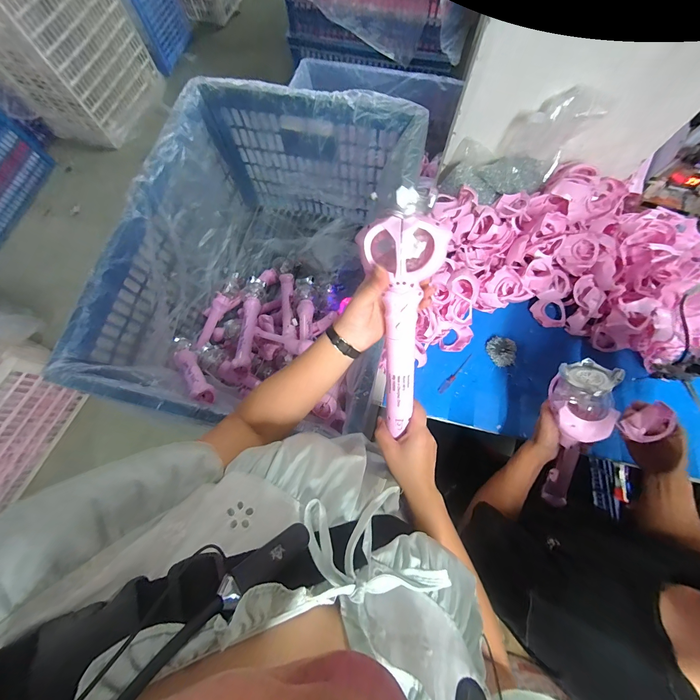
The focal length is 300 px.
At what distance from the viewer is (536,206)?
667 millimetres

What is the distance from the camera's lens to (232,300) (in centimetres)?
99.9

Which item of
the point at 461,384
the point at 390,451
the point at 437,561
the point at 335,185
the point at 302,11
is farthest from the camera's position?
the point at 302,11

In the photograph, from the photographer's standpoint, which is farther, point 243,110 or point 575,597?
point 243,110

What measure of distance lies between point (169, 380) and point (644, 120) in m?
1.103

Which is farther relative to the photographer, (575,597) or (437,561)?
(575,597)

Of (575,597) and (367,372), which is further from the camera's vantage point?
(367,372)

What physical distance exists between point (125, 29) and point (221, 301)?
6.351ft

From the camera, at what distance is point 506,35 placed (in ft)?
1.726

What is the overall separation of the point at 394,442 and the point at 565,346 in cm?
52.7

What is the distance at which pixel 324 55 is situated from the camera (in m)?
1.494

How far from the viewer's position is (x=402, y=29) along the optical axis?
4.097ft

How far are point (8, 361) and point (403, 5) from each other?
2019 millimetres

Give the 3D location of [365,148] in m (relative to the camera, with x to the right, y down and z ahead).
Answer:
(0.045, -0.564, 0.839)

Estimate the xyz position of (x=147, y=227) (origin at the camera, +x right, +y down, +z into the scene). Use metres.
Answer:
(-0.484, -0.294, 0.716)

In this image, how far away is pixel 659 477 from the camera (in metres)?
0.527

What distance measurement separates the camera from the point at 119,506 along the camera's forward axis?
0.177m

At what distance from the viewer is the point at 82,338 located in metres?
0.614

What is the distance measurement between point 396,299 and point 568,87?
1.968ft

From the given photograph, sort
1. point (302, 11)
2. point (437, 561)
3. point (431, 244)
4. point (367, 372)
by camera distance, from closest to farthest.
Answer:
1. point (437, 561)
2. point (431, 244)
3. point (367, 372)
4. point (302, 11)

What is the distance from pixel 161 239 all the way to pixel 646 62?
1044 mm

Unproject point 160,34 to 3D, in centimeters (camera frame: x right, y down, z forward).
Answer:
(-116.1, -193.0, 183.4)

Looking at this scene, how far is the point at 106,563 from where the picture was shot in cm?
16.7
